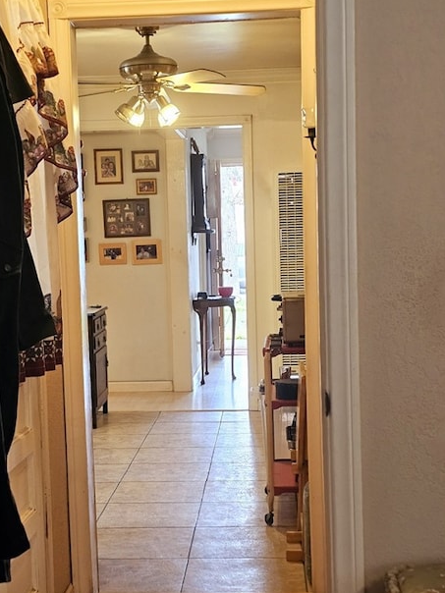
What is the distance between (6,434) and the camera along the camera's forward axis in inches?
67.8

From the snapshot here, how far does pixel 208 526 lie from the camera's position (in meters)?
3.87

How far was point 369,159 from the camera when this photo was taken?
67.6 inches

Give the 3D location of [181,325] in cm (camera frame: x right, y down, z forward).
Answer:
(-37, 26, 749)

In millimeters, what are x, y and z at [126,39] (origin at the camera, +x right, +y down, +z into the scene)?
(-596, -1584, 5248)

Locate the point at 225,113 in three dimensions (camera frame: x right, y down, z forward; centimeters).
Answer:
(2, -140, 652)

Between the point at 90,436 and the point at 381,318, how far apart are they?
5.61 ft

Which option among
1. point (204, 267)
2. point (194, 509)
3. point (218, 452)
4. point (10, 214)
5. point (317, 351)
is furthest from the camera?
point (204, 267)

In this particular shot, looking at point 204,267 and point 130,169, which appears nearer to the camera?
point 130,169

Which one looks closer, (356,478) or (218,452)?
(356,478)

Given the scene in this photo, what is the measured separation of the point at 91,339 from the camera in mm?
5884

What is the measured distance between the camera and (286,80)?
637cm

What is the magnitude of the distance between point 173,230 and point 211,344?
8.07 ft

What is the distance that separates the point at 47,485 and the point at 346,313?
1.45 meters

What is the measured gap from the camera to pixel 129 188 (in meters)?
7.54

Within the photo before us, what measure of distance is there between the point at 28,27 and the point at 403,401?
1.37 meters

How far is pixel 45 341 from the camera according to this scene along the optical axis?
2260mm

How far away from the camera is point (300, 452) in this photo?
344 centimetres

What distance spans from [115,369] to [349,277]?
613cm

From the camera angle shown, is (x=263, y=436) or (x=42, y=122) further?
(x=263, y=436)

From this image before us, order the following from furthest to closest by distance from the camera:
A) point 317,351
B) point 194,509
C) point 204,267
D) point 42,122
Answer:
1. point 204,267
2. point 194,509
3. point 317,351
4. point 42,122

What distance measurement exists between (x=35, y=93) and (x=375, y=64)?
0.94 meters

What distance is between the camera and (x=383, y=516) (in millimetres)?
1751
